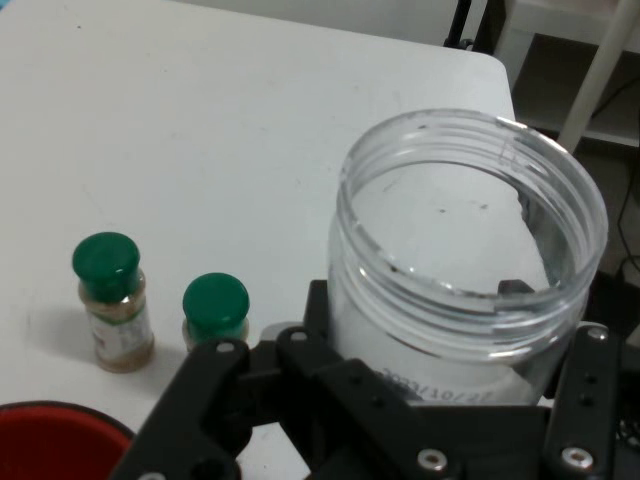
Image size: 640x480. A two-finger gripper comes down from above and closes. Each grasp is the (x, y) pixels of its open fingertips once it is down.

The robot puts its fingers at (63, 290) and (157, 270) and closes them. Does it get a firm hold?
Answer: Yes

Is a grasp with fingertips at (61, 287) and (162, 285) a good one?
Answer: Yes

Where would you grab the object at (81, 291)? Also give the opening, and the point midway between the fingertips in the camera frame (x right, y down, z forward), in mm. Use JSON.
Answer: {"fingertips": [[60, 299], [163, 276]], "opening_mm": 60, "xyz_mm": [-125, 29, 368]}

